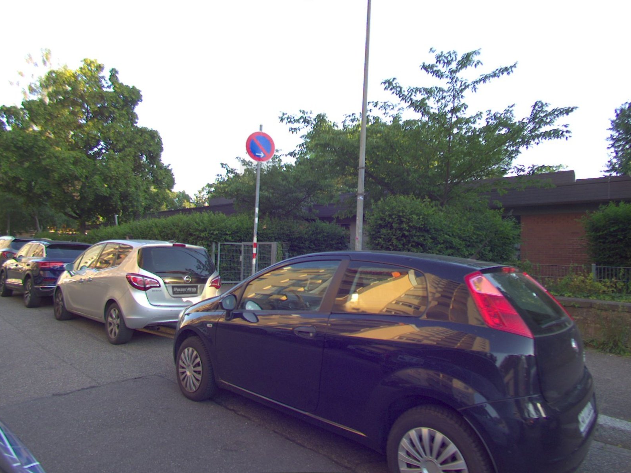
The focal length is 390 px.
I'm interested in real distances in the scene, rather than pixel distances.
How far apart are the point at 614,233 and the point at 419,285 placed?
36.5ft

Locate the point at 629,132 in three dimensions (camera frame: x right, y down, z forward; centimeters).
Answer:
(3244, -1049, 4100)

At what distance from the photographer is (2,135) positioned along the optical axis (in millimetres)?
20982

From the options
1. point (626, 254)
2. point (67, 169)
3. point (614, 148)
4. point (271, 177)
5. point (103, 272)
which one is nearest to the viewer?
point (103, 272)

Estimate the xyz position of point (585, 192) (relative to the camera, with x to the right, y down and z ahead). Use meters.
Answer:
(9.49, -1.51, 13.94)

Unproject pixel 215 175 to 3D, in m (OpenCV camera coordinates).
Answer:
(-4.07, -2.42, 15.94)

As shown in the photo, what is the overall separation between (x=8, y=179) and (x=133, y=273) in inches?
873

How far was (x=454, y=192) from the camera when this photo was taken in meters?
11.4

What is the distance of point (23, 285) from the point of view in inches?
365

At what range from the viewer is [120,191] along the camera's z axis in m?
22.3

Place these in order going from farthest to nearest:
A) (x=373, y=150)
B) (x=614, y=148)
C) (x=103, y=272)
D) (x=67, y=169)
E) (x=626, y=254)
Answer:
(x=614, y=148) → (x=67, y=169) → (x=626, y=254) → (x=373, y=150) → (x=103, y=272)

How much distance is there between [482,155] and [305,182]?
761 cm

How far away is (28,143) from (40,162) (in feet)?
3.60

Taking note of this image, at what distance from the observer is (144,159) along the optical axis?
25.9m

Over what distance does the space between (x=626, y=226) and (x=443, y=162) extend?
5.78m

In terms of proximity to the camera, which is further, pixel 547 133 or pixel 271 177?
pixel 547 133

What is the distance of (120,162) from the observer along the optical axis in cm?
2278

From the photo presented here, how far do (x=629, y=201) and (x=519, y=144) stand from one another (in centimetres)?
681

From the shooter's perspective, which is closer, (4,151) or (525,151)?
(525,151)

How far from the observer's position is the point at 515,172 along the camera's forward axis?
36.2 ft

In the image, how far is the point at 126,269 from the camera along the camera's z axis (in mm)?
5842

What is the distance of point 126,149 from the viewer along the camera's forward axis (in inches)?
951

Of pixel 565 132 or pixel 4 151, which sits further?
pixel 4 151
